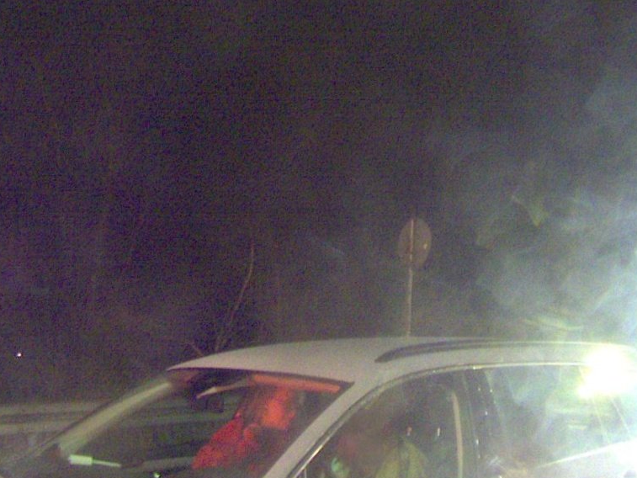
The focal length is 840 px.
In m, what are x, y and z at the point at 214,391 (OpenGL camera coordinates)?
(-0.39, -0.55, -3.08)

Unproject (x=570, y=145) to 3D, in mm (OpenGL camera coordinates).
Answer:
(7810, 2756, -26755)

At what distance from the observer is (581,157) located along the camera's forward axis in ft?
86.4

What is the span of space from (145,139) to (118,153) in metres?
0.65

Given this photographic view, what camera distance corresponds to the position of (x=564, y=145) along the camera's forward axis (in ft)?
88.2

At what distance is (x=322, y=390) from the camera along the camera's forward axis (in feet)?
9.72

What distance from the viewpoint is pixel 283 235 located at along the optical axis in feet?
54.5

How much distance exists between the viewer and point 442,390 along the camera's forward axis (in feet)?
9.97

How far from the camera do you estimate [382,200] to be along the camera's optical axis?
23.9 m

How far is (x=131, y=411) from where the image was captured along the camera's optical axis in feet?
11.4

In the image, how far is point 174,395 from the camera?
3.33 m

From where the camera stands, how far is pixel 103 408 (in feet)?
11.4

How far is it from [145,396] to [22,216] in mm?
15413

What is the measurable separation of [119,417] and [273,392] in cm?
90

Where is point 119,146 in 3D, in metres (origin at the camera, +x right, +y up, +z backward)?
(-4.00, 1.77, -16.81)
